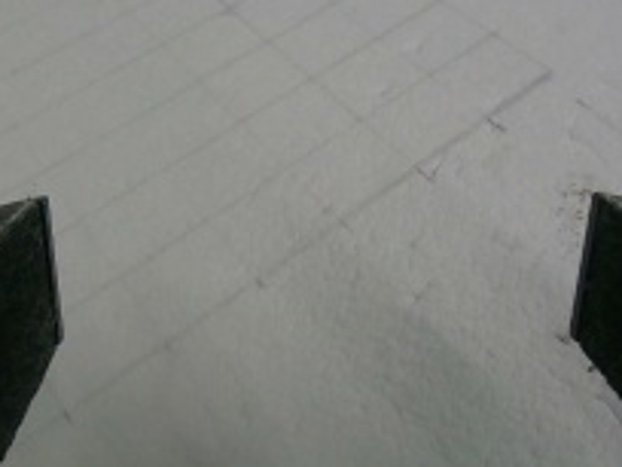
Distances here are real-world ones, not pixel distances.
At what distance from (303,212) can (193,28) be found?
0.238ft

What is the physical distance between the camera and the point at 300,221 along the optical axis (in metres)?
0.152

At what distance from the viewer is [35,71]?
18.1cm

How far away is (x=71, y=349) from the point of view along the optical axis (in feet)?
0.445

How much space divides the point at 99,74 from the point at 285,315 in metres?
0.091

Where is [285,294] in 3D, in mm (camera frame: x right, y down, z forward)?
(-6, 13, 142)

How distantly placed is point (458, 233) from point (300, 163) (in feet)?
0.133

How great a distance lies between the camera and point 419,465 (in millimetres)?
124

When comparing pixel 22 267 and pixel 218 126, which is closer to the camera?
pixel 22 267

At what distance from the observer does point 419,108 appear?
6.71 inches

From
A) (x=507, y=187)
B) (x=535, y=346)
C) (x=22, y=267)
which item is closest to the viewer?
(x=22, y=267)

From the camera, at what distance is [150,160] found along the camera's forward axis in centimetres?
16.3

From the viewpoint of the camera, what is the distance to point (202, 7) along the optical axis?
19.4 cm

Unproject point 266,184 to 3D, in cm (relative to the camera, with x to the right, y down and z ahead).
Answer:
(-1.1, -1.2, 15.8)

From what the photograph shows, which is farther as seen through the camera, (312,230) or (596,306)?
(312,230)

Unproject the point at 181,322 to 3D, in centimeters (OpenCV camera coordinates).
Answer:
(-2.8, 1.9, 13.9)

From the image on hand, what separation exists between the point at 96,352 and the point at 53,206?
0.042 meters

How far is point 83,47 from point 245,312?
0.099m

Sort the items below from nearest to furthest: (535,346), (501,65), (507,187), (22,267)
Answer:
1. (22,267)
2. (535,346)
3. (507,187)
4. (501,65)

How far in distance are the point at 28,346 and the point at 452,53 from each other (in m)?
0.135

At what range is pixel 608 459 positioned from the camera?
124 mm

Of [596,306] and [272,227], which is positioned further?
[272,227]

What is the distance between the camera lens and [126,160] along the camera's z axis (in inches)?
6.43
